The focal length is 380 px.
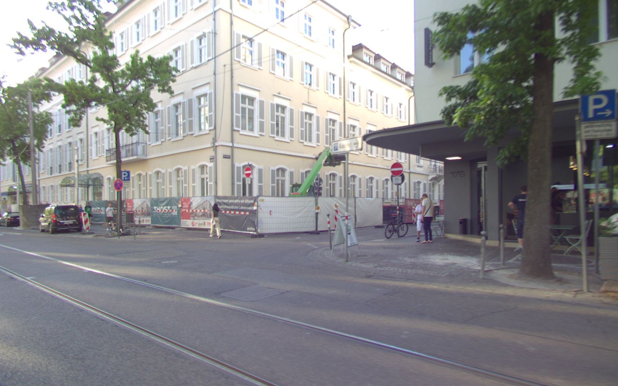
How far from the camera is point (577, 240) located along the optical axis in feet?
34.0

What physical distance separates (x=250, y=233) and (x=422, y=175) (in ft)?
92.8

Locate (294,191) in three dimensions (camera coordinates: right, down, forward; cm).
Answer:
(-90, -6, 2307)

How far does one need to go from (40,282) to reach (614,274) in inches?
433

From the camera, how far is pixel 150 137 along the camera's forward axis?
26.0 metres

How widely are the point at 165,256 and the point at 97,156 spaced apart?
2519 centimetres

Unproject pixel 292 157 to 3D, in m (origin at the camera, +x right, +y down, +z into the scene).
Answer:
(-1.18, -2.31, 25.61)

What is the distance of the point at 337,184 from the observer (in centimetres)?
2960

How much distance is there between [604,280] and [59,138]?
45.0 m

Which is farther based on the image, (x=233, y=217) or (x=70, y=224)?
(x=70, y=224)

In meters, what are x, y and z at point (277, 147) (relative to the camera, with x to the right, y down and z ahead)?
(-2.06, -2.87, 24.54)

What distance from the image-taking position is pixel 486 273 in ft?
26.2

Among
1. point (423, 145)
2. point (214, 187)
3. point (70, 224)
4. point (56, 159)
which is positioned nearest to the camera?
point (423, 145)

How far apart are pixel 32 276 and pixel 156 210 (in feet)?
53.5

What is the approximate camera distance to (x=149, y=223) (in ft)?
81.3

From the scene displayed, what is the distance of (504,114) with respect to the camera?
775 cm

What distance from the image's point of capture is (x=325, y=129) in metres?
28.5

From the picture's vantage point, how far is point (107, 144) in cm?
3122

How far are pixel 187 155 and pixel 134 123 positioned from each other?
349 centimetres

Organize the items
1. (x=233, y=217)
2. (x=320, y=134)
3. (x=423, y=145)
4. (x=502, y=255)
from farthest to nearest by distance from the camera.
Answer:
(x=320, y=134), (x=233, y=217), (x=423, y=145), (x=502, y=255)

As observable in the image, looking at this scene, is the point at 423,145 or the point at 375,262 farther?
the point at 423,145

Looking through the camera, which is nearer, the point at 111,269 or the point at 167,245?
the point at 111,269

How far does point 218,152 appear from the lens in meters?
21.2
